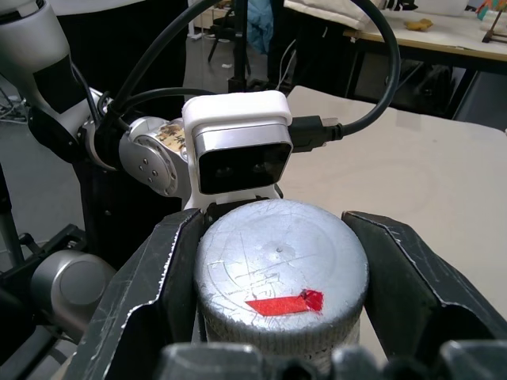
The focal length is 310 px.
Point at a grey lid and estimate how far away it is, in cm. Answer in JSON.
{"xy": [273, 248], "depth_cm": 8.2}
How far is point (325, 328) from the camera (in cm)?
6.6
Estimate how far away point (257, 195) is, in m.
0.172
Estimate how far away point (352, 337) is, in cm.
7.4
